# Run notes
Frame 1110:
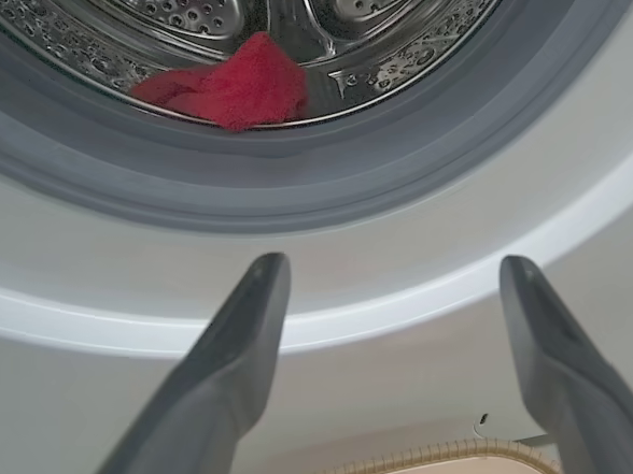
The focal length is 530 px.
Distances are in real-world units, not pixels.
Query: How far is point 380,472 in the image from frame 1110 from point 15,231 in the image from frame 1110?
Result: ~9.5 inches
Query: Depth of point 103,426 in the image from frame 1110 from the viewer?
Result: ~13.5 inches
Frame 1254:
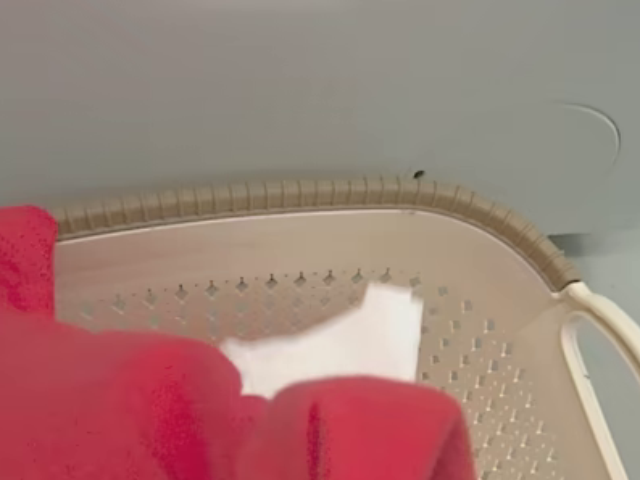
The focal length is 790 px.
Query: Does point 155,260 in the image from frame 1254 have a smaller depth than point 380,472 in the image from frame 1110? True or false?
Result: true
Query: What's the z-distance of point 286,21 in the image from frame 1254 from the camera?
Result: ~10.6 inches
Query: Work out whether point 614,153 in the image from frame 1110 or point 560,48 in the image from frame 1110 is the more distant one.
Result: point 614,153 in the image from frame 1110
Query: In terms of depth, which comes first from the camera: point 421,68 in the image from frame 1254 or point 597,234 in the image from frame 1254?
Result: point 421,68 in the image from frame 1254
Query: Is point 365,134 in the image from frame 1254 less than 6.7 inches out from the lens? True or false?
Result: false
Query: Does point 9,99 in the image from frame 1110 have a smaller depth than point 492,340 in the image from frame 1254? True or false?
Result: true
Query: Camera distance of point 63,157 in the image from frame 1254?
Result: ~12.0 inches
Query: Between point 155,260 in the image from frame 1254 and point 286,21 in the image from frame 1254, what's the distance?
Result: ~3.7 inches
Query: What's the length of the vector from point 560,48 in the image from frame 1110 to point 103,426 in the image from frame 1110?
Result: ~12.8 inches
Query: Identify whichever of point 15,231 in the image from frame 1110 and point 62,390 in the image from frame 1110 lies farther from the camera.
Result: point 62,390 in the image from frame 1110
